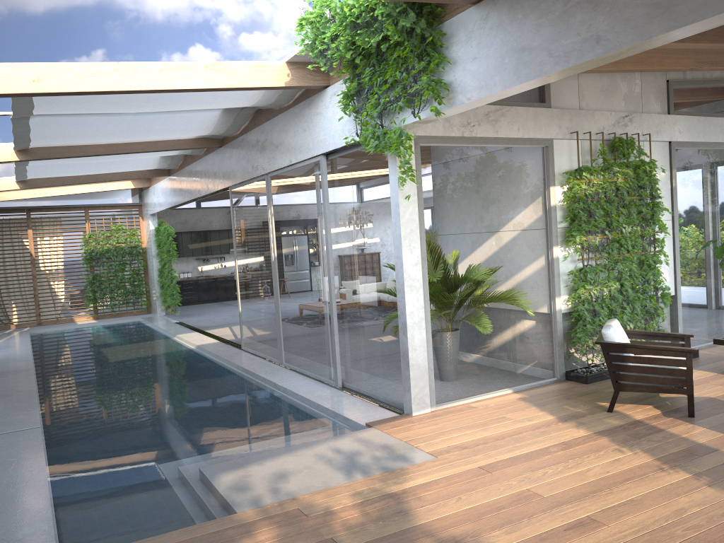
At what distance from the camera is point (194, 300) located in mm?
19495

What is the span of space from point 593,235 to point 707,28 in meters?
3.71

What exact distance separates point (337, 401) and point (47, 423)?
3.22 meters

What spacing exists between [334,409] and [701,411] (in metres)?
3.41

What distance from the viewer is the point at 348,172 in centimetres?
687

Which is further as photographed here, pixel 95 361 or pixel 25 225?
pixel 25 225

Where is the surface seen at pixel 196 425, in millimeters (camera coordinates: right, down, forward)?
(-1701, 1585, 6433)

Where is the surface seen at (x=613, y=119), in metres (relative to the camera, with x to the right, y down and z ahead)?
(2.90, -1.76, 7.22)

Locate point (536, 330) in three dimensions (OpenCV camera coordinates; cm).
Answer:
(189, 64, 678)

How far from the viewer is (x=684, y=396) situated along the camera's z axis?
599cm

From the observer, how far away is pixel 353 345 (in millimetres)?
7126

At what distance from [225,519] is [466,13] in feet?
13.1

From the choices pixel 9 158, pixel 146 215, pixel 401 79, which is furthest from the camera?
pixel 146 215

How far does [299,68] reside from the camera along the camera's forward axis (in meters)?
6.74

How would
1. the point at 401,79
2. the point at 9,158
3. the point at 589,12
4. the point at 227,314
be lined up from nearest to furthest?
the point at 589,12, the point at 401,79, the point at 9,158, the point at 227,314

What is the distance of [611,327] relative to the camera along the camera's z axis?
5.73 metres

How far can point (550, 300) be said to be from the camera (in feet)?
22.5

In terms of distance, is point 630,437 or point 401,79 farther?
point 401,79

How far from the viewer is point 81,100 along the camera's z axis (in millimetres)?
6572

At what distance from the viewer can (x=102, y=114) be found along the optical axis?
8.01m

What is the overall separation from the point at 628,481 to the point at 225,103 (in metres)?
5.88

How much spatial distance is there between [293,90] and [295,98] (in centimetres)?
26

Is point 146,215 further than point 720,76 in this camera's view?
Yes
